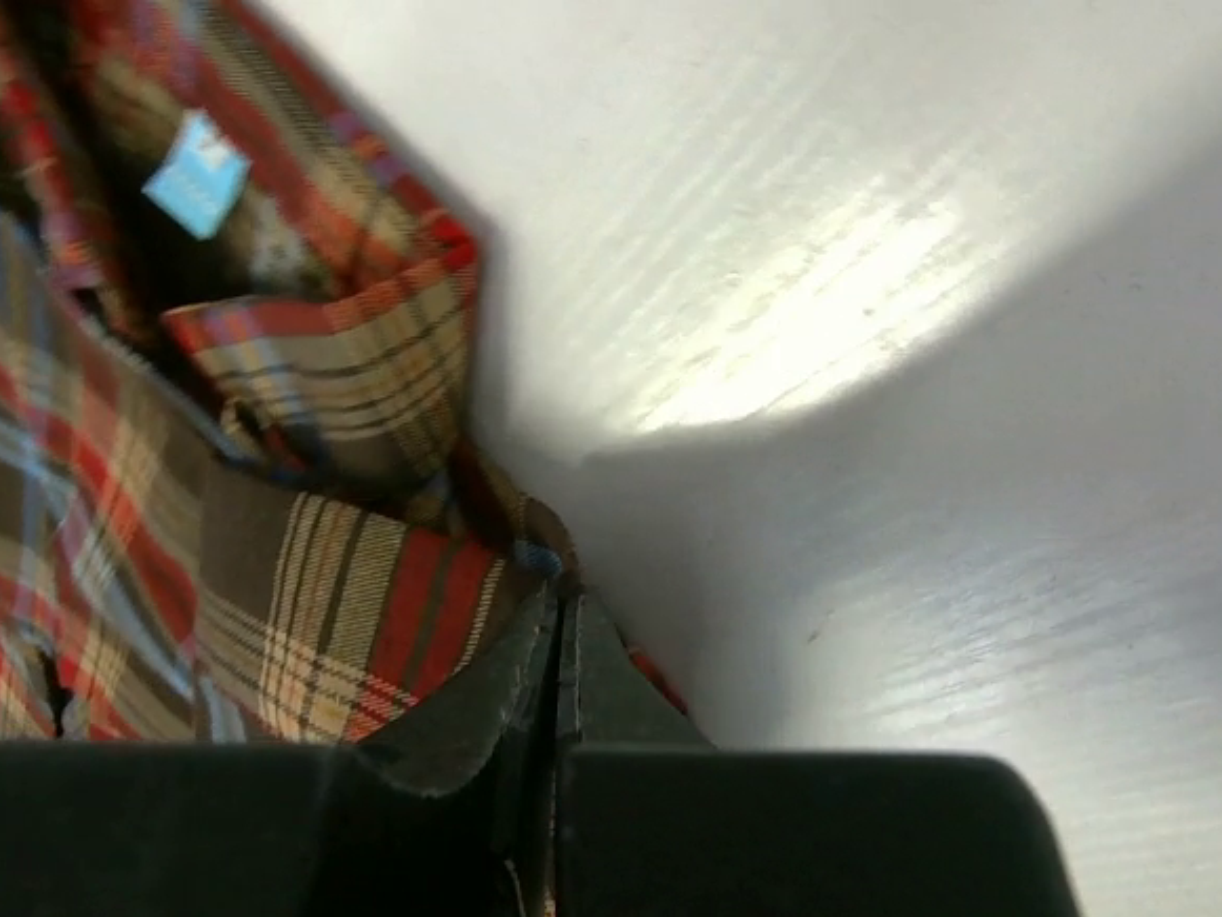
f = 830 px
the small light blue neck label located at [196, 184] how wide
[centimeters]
~2.1 centimeters
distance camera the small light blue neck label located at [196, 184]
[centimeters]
~20.3 centimeters
